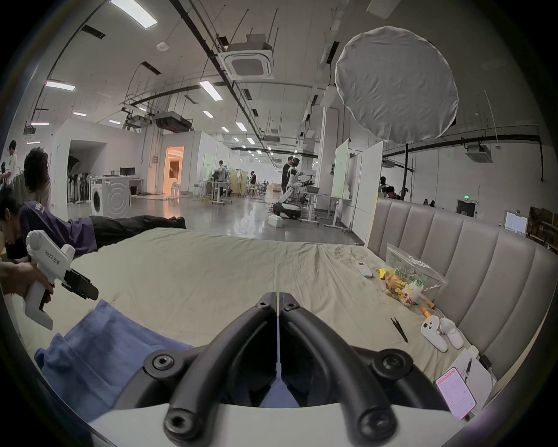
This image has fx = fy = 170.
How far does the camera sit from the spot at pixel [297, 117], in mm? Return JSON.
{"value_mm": 6473}
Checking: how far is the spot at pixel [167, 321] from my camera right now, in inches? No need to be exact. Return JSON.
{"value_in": 12}
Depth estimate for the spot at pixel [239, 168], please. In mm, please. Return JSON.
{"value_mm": 6990}
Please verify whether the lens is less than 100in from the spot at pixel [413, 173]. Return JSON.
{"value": false}
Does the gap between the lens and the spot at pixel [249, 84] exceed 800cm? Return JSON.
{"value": false}
